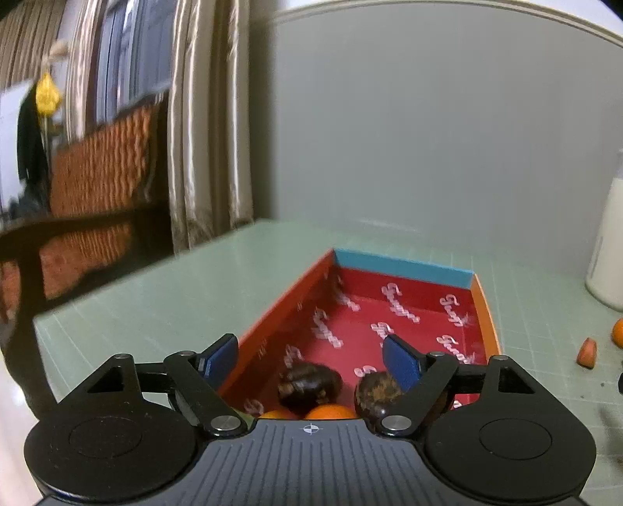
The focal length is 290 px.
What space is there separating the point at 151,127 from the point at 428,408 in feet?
2.87

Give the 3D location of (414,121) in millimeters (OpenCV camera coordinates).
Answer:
(202, -286, 489)

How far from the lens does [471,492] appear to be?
35 millimetres

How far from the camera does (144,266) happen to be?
711 millimetres

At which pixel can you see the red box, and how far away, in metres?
[483,308], 0.222 metres

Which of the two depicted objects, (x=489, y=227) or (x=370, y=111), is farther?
(x=370, y=111)

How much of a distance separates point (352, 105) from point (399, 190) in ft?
0.67

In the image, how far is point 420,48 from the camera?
422 millimetres

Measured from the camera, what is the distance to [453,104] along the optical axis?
0.44 m

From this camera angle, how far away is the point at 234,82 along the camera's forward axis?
55.4 centimetres

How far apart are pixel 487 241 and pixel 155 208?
77.7 centimetres

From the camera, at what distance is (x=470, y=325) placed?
250 millimetres

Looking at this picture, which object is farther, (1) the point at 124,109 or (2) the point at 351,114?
(1) the point at 124,109

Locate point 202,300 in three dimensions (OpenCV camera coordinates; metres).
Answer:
(-0.129, 0.038, 0.328)

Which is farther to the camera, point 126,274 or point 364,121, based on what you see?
point 126,274

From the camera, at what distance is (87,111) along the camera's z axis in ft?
3.87

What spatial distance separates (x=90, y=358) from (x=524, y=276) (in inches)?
24.18

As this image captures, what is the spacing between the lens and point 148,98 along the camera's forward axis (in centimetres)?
70.7

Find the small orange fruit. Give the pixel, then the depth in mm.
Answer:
(329,411), 149 mm
